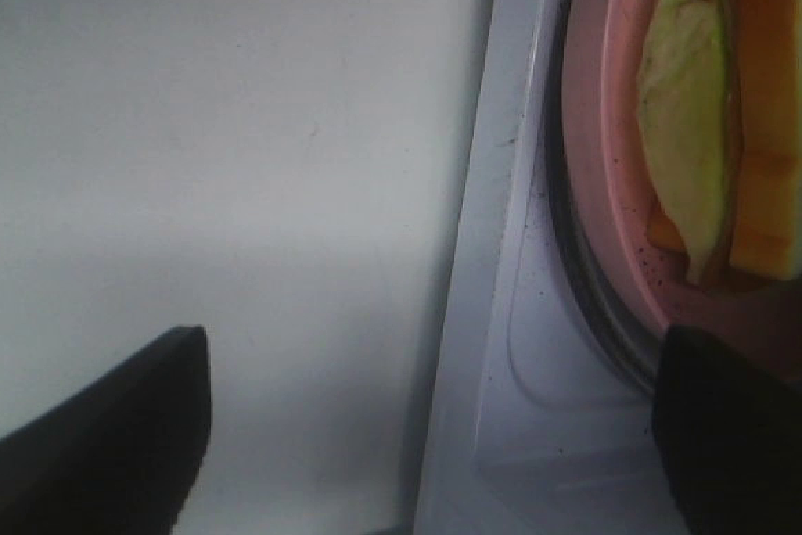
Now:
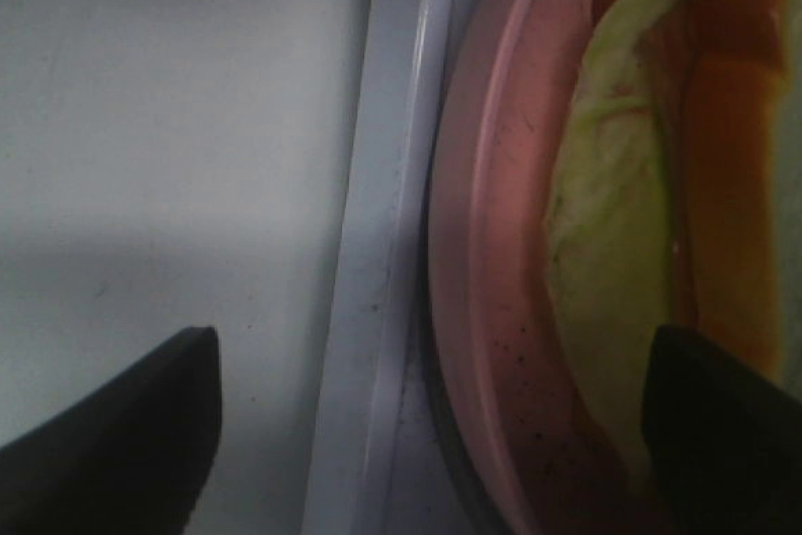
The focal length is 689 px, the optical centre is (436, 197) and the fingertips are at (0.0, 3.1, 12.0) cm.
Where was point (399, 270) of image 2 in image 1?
[530, 114]
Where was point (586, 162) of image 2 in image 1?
[669, 35]
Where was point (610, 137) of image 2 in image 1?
[685, 18]
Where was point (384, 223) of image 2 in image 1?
[518, 83]
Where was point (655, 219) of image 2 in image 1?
[716, 77]
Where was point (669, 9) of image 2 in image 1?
out of view
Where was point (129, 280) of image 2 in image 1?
[332, 125]
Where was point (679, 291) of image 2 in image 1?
[732, 128]
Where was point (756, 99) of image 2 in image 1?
out of view
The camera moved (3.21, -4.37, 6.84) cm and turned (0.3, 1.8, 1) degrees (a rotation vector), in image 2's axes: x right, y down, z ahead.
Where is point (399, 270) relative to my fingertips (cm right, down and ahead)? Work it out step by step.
Same point in image 1: (530, 114)
Lens distortion: small
Without the rotation = (530, 114) rotated by (-0.3, -1.8, -1) degrees = (507, 117)
Shift in y = 117 − 270 = -153 px
Pixels from centre = 117 − 197 = -80 px
Depth = (focal length × move down − pixels from centre × move ahead) / shift = (689 × (-4.37) − (-80) × 6.84) / (-153) = (-3010.93 − (-547.2)) / (-153) = -2463.73 / (-153) = 16.1 cm
Right of the camera = (x − centre x) × depth / focal length = (399 − 436) × 16.1 / 689 = -0.9 cm
Down from the camera = (y − centre y) × depth / focal length = (270 − 197) × 16.1 / 689 = 1.7 cm
Offset = (right, down, depth) − fingertips = (-0.9, 1.7, 16.1) − (0.0, 3.1, 12.0) = (-0.9, -1.4, 4.1) cm
Between the fingers? no
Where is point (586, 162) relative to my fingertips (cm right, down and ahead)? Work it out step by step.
Same point in image 1: (669, 35)
Lens distortion: small
Without the rotation = (669, 35) rotated by (-0.3, -1.8, -1) degrees = (642, 37)
Shift in y = 37 − 162 = -125 px
Pixels from centre = 37 − 197 = -160 px
Depth = (focal length × move down − pixels from centre × move ahead) / shift = (689 × (-4.37) − (-160) × 6.84) / (-125) = (-3010.93 − (-1094.4)) / (-125) = -1916.53 / (-125) = 15.3 cm
Right of the camera = (x − centre x) × depth / focal length = (586 − 436) × 15.3 / 689 = 3.3 cm
Down from the camera = (y − centre y) × depth / focal length = (162 − 197) × 15.3 / 689 = -0.8 cm
Offset = (right, down, depth) − fingertips = (3.3, -0.8, 15.3) − (0.0, 3.1, 12.0) = (3.3, -3.9, 3.3) cm
Between the fingers? no
